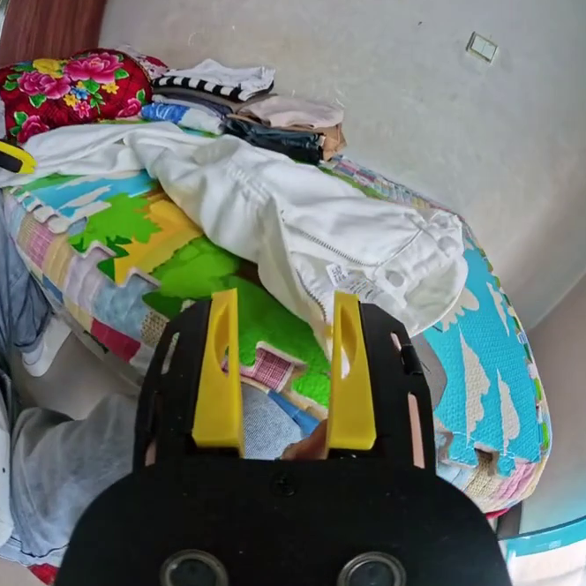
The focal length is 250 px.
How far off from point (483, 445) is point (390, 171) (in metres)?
1.233

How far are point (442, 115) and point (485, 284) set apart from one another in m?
0.859

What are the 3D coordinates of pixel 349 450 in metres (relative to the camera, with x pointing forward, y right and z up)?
(0.058, 0.015, -0.042)

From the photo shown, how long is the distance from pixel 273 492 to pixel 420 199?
130.5cm

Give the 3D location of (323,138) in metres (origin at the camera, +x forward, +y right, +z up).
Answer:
(0.772, 0.109, 0.535)

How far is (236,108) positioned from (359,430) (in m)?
1.086

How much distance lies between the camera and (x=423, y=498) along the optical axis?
0.041 metres

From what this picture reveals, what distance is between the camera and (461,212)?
1.135 m

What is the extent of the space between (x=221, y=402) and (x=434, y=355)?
364 mm

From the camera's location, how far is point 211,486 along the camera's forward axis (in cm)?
4.3

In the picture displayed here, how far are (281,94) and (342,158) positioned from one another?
454mm

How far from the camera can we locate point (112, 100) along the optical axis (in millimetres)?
725

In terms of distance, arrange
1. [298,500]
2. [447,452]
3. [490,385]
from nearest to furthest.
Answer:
[298,500], [447,452], [490,385]

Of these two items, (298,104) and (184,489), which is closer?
(184,489)

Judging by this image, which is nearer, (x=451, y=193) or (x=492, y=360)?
(x=492, y=360)

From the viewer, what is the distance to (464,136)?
891 mm

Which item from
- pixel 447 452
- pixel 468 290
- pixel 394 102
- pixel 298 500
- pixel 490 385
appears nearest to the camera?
pixel 298 500

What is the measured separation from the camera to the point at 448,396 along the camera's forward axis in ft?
0.985

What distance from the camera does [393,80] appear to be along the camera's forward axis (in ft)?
2.763

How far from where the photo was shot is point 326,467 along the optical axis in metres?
0.049

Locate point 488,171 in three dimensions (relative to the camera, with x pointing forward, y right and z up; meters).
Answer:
(0.948, 0.993, 0.611)

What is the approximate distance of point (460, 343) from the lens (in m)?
0.385
